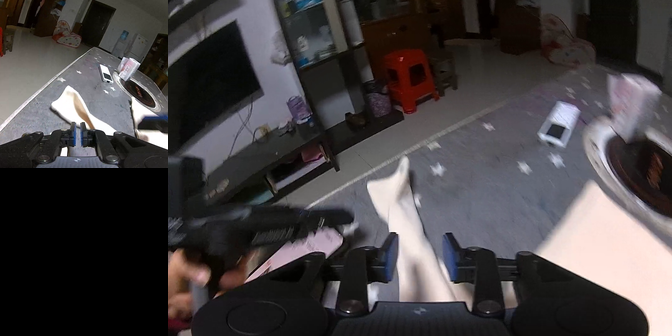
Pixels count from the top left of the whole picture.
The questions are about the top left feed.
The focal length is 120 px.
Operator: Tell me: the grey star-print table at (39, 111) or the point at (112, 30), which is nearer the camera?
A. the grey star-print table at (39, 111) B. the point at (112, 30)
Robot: A.
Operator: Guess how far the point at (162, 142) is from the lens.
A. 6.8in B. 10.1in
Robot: B.
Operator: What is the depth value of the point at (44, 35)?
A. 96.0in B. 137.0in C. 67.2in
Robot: B.
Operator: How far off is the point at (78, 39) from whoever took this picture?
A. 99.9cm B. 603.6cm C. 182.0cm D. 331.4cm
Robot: D.
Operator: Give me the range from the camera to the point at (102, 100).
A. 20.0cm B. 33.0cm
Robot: B.
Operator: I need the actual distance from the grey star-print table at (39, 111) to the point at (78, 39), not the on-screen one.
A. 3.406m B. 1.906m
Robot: A.
